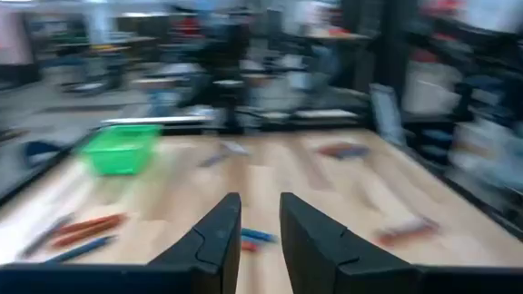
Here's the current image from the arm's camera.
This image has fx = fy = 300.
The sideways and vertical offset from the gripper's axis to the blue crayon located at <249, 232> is 0.6 centimeters to the right and 17.0 centimeters down.
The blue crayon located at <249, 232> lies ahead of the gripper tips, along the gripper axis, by 23.3 centimeters.
